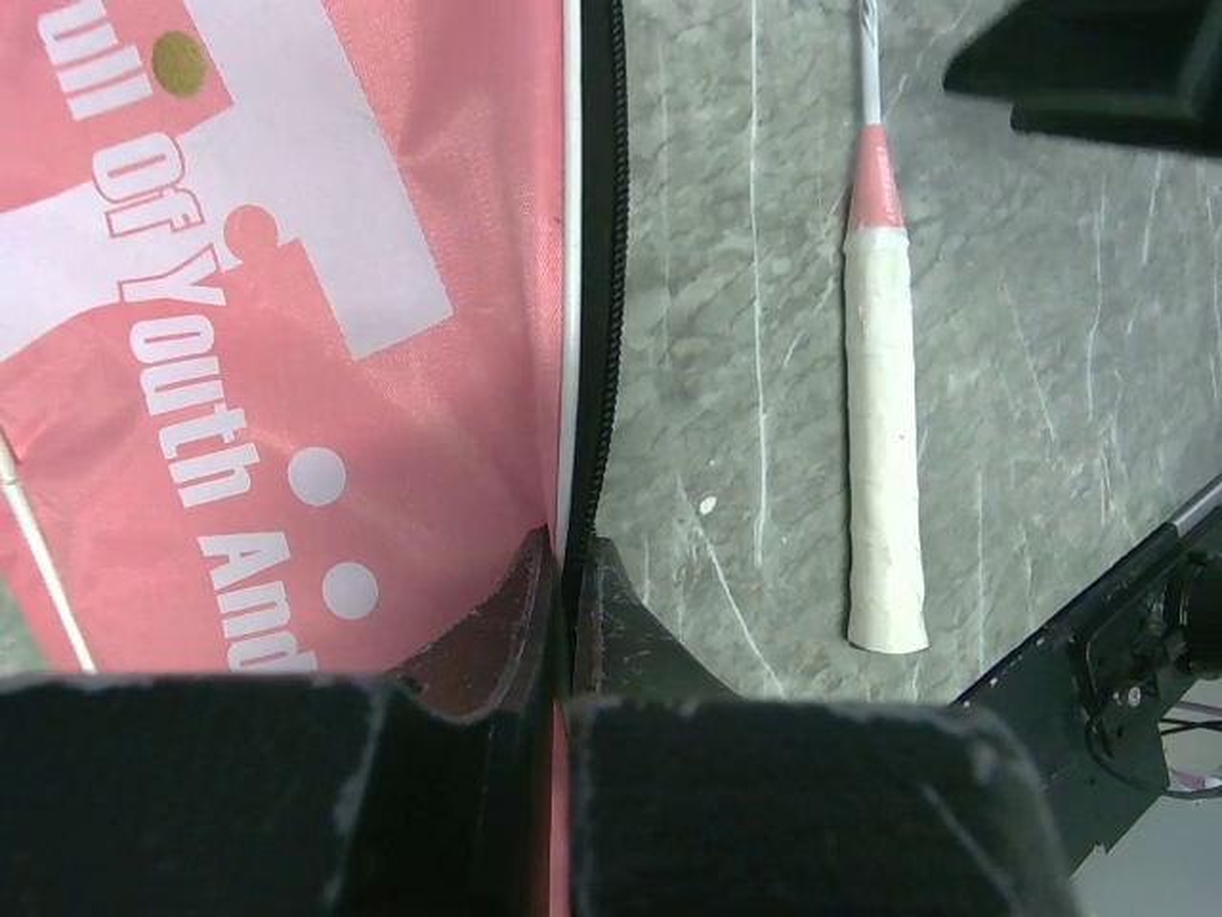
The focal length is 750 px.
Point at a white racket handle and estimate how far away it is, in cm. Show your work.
Pixel: (884, 491)
Edges: (885, 228), (887, 652)
Size in pixels = √((887 − 885)² + (652 − 228)²) = 424 px
True size ≈ 16.1 cm
Distance from the camera = focal length × true size ÷ size in pixels = 750 × 16.1 ÷ 424 = 28.5 cm
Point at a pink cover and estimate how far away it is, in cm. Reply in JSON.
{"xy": [281, 234], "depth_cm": 18.1}
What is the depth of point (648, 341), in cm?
26.0
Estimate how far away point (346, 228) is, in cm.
18.0
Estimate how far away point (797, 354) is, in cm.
29.2
